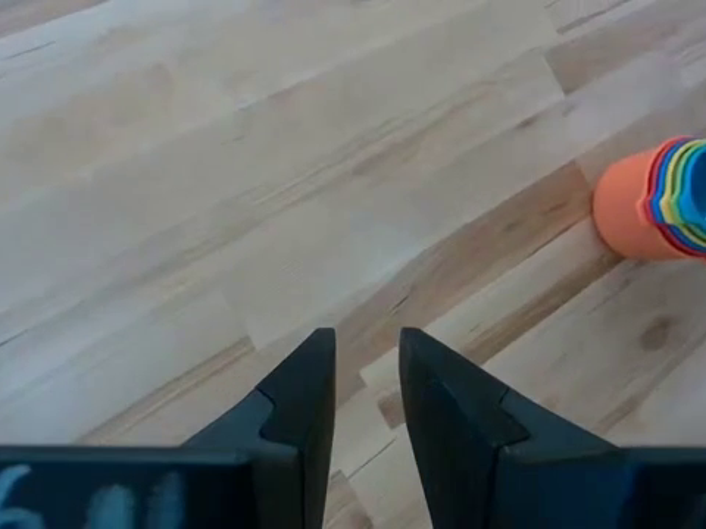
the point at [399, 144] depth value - 325 mm
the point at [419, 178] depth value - 328 mm
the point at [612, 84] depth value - 391 mm
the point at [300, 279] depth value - 295 mm
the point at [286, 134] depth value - 300 mm
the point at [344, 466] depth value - 293 mm
